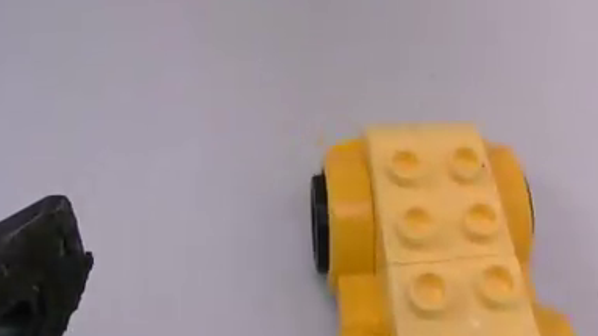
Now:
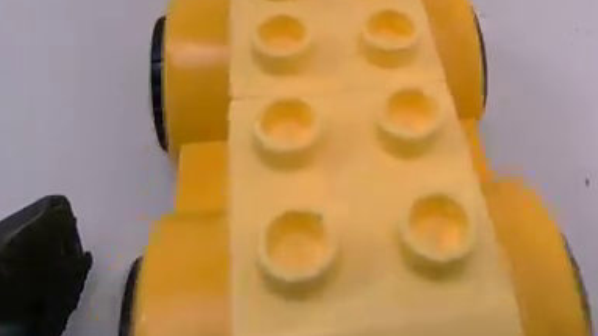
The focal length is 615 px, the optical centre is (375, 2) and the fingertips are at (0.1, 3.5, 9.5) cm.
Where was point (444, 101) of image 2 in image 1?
[516, 271]
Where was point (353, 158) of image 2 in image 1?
[467, 313]
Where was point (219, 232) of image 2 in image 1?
out of view
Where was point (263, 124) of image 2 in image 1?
[414, 289]
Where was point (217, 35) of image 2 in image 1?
[362, 195]
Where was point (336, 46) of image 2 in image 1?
[449, 229]
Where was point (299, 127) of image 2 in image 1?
[434, 291]
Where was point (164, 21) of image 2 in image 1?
[324, 180]
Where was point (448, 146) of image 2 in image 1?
[521, 305]
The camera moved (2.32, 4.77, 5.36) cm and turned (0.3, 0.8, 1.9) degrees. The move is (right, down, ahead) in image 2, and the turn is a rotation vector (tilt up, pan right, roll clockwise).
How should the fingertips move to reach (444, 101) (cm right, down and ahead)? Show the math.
Match in image 1: (516, 271)
Lens distortion: small
Corrected for the turn = (516, 271) rotated by (-0.3, -0.8, -1.9) degrees = (516, 269)
Parallax in y = 269 - 101 = 168 px
Pixels from centre = 269 - 2 = 267 px
Depth = (focal length * move down - pixels from centre * move ahead) / parallax = (615 * 4.77 - 267 * 5.36) / 168 = (2933.55 - 1431.12) / 168 = 1502.43 / 168 = 8.9 cm
Right of the camera = (x - centre x) * depth / focal length = (444 - 375) * 8.9 / 615 = 1.0 cm
Down from the camera = (y - centre y) * depth / focal length = (101 - 2) * 8.9 / 615 = 1.4 cm
From the fingertips = (right, down, depth) - fingertips = (1.0, 1.4, 8.9) - (0.1, 3.5, 9.5) = (0.9, -2.1, -0.6) cm
Between the fingers? no
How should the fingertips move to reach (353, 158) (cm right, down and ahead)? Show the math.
Match in image 1: (467, 313)
Lens distortion: small
Corrected for the turn = (467, 313) rotated by (-0.3, -0.8, -1.9) degrees = (469, 313)
Parallax in y = 313 - 158 = 155 px
Pixels from centre = 313 - 2 = 311 px
Depth = (focal length * move down - pixels from centre * move ahead) / parallax = (615 * 4.77 - 311 * 5.36) / 155 = (2933.55 - 1666.96) / 155 = 1266.59 / 155 = 8.2 cm
Right of the camera = (x - centre x) * depth / focal length = (353 - 375) * 8.2 / 615 = -0.3 cm
Down from the camera = (y - centre y) * depth / focal length = (158 - 2) * 8.2 / 615 = 2.1 cm
From the fingertips = (right, down, depth) - fingertips = (-0.3, 2.1, 8.2) - (0.1, 3.5, 9.5) = (-0.4, -1.4, -1.3) cm
Between the fingers? no
